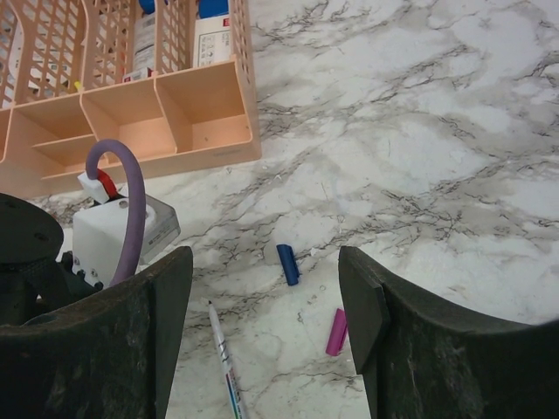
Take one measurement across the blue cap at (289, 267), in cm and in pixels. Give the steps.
True span ≈ 4.0 cm
Opposite edges: (283, 245), (295, 284)
Span in pixels = √((295 - 283)² + (284 - 245)²) = 41 px
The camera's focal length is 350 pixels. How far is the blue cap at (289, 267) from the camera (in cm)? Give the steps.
Depth = focal length × true span / span in pixels = 350 × 4.0 / 41 = 34.1 cm
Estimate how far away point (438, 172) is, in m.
0.35
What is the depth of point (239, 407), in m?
0.31
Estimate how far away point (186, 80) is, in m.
0.34
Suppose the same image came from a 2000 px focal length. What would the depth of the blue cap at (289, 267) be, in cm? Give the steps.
Depth = focal length × true span / span in pixels = 2000 × 4.0 / 41 = 195.1 cm
